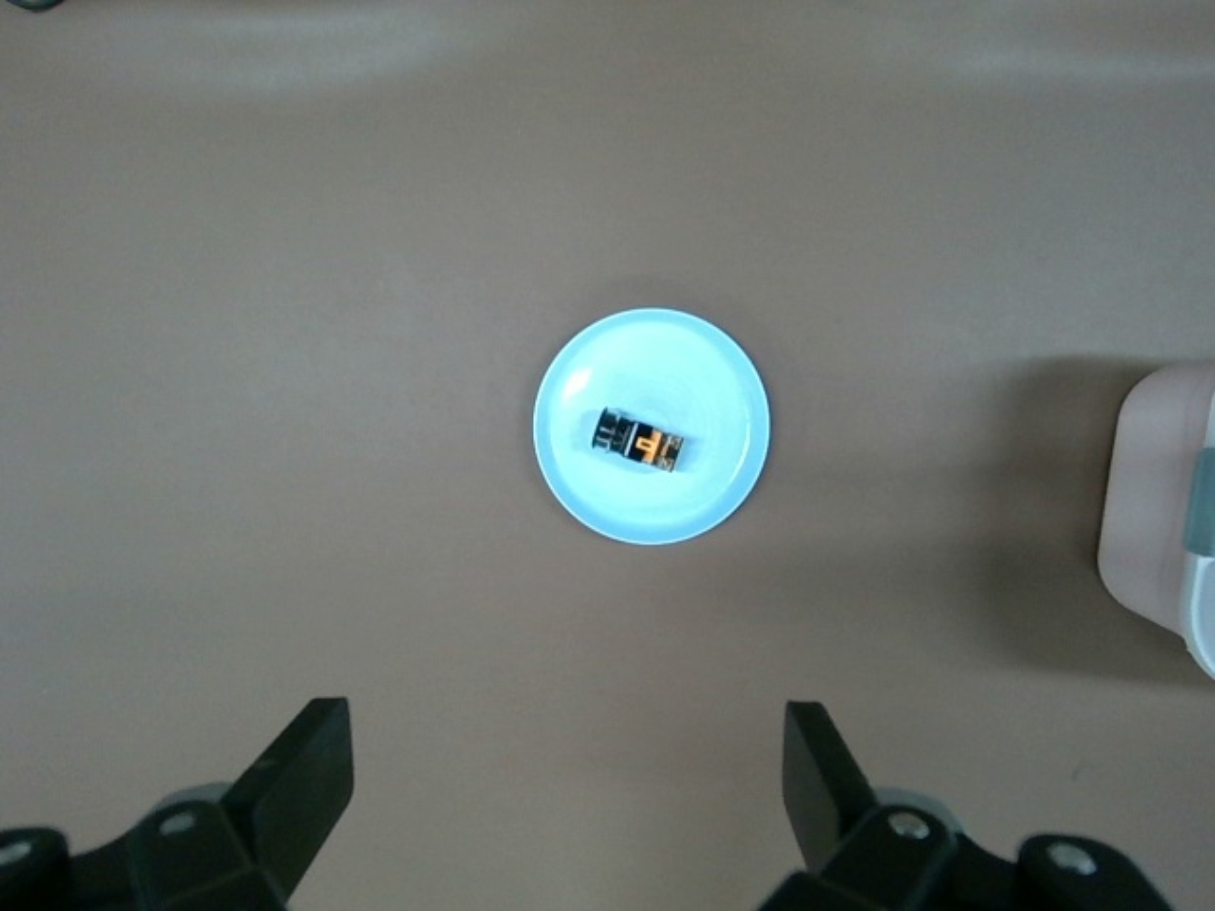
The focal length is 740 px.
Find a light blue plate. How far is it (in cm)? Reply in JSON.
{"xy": [665, 369], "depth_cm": 58.7}
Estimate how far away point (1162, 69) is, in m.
0.560
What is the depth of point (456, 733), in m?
0.623
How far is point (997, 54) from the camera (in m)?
0.565
